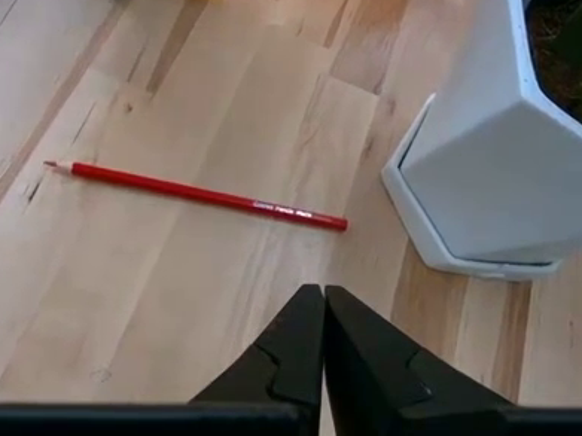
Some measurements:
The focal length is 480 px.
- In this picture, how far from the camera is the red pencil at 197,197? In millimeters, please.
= 277
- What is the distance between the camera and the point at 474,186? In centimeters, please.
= 23.6
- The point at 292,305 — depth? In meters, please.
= 0.093
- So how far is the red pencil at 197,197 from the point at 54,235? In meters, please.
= 0.078
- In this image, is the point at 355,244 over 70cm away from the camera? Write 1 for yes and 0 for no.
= 0
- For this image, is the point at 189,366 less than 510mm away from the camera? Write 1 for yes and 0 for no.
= 1
